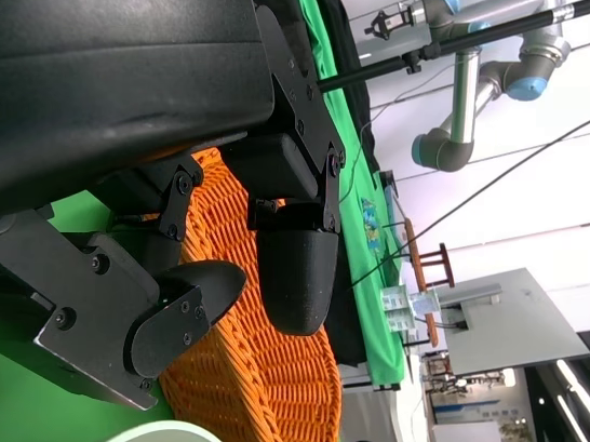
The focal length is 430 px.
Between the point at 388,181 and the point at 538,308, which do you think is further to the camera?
the point at 388,181

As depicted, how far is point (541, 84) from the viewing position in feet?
4.864

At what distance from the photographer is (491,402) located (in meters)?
4.919

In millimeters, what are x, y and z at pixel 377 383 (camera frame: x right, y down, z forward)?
(190, 373, 971)

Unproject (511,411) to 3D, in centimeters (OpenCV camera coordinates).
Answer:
(250.2, 219.5, 485.7)

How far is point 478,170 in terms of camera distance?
1.984m

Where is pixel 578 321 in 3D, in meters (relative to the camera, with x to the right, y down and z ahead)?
(1.420, 0.503, 2.126)

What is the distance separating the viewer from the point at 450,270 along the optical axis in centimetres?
117.8

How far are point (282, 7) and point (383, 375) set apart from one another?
0.795 meters

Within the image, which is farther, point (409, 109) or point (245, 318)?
point (409, 109)

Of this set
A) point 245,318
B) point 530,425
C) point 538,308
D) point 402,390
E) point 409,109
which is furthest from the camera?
point 530,425

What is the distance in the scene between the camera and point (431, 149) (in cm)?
150.0

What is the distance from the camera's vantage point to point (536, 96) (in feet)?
4.970

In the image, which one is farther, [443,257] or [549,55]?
[549,55]

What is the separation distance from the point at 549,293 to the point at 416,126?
1.046m

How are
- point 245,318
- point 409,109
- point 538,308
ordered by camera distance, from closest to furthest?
point 245,318 → point 538,308 → point 409,109

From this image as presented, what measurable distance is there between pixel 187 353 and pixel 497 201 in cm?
195.1

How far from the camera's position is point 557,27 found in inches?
57.51

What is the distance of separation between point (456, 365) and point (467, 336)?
13.3cm

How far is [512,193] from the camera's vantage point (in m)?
1.935

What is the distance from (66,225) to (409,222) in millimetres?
1134

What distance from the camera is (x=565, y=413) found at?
4.789 meters

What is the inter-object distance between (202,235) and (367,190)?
88.0 centimetres
